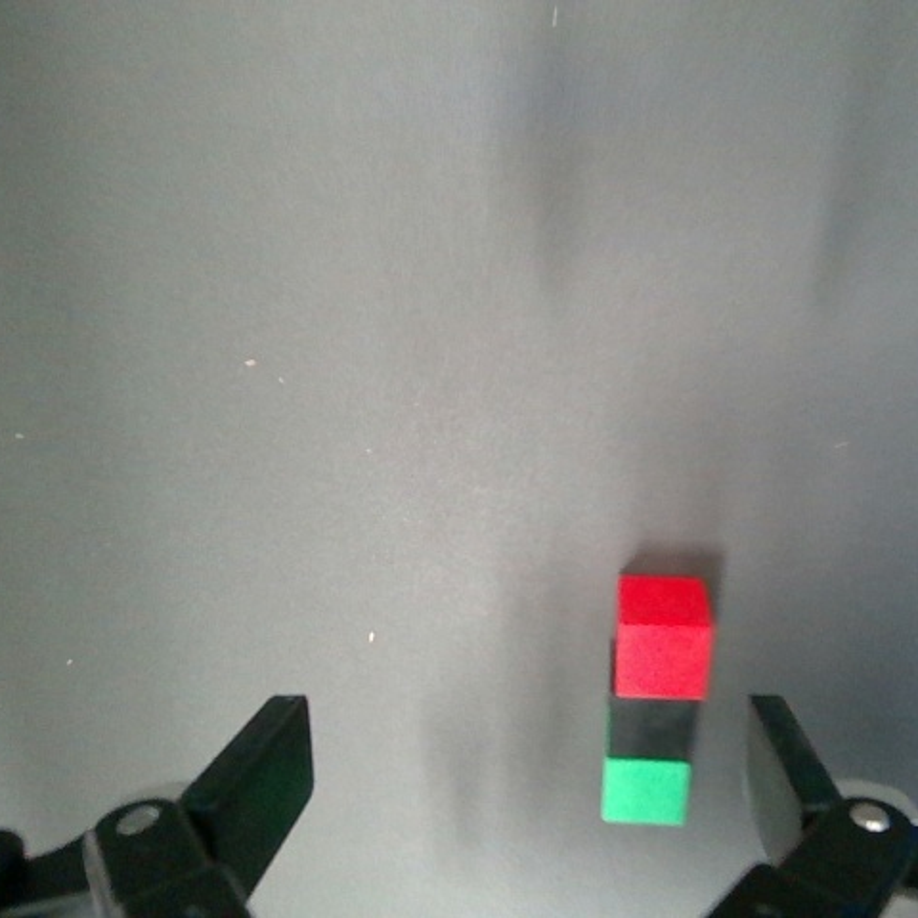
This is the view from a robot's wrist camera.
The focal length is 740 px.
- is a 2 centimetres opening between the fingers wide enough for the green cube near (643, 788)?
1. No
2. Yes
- 1
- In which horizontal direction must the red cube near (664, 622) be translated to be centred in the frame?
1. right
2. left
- 2
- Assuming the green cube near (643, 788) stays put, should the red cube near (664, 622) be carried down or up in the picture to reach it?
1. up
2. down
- 2
